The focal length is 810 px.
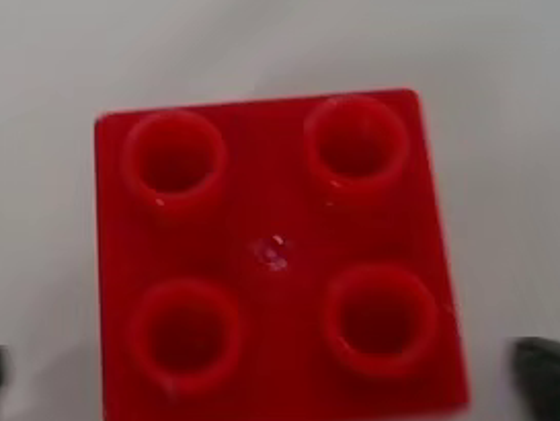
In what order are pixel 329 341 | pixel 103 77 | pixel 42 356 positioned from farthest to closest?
pixel 103 77
pixel 42 356
pixel 329 341

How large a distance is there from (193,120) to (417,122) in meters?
0.025

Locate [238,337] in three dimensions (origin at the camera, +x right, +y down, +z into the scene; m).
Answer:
(-0.004, 0.012, 0.079)

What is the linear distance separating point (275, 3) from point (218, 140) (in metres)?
0.053

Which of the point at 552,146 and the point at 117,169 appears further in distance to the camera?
the point at 552,146

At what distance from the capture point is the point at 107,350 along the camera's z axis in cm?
8.0

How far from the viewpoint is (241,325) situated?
0.267 feet

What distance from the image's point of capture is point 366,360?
7.8 cm

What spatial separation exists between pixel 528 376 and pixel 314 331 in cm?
3.0

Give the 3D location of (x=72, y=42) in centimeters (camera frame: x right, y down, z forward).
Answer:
(-3.3, -2.6, 13.0)

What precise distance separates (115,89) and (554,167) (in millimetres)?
66

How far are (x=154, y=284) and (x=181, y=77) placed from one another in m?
0.052

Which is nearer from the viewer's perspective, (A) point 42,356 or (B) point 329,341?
(B) point 329,341

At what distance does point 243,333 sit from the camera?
3.14 inches

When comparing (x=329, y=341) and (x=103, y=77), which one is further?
(x=103, y=77)

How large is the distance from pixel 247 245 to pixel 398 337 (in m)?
0.018

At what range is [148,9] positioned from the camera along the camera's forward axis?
0.133 meters

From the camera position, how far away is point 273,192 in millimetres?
89

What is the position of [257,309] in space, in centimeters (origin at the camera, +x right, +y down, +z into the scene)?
(-0.2, 1.0, 8.3)

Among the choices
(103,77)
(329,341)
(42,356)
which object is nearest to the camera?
(329,341)

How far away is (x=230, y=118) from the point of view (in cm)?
9.2

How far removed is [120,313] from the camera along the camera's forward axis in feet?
0.271

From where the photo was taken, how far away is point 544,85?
0.417 ft
